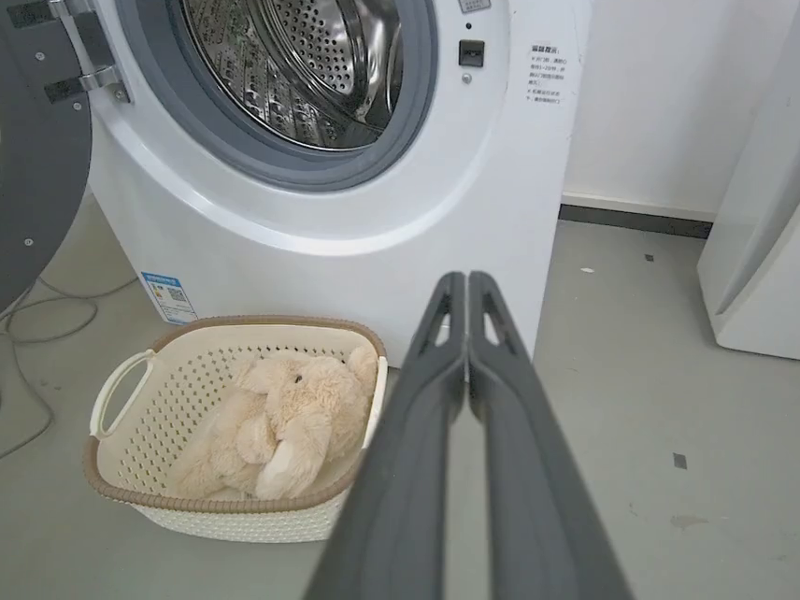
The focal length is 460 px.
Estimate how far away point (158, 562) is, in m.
0.516
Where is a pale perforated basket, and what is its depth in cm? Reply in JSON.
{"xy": [134, 447], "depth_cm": 52.0}
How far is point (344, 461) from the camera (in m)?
0.467
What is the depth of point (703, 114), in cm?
84.6
